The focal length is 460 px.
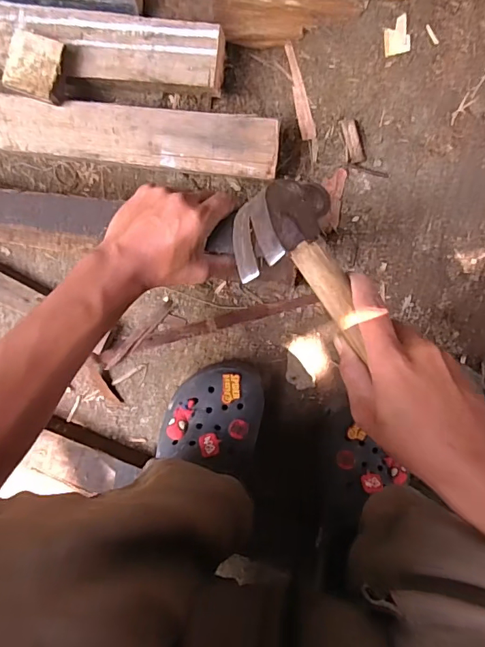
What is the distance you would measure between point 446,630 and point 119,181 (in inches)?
19.70

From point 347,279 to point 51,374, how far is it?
22.8 cm

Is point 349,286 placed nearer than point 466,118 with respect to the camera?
Yes

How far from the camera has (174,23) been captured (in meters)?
0.460

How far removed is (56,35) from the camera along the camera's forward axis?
18.37 inches

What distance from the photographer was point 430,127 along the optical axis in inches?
19.57

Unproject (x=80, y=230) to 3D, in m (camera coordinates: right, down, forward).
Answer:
(-0.152, -0.089, 0.438)

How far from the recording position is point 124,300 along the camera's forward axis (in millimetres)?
389

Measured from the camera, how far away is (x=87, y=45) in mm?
466

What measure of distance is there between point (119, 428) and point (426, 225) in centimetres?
43.7

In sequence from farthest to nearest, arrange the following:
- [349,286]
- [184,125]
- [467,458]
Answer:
[184,125] > [349,286] > [467,458]

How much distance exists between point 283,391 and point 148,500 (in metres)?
0.301

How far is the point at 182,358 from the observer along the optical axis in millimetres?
560

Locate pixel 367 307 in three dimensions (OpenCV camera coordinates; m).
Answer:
(0.086, -0.011, 0.317)

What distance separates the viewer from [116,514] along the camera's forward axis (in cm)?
22.8

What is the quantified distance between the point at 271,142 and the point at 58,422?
0.406m

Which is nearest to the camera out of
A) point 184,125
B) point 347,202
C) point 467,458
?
point 467,458

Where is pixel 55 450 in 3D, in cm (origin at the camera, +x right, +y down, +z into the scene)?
(-21.8, 14.7, 55.2)

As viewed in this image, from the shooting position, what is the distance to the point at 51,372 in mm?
344

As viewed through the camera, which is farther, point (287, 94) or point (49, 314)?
point (287, 94)

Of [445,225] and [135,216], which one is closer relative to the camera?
[135,216]

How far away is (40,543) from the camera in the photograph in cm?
16.0

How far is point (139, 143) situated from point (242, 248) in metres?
0.257
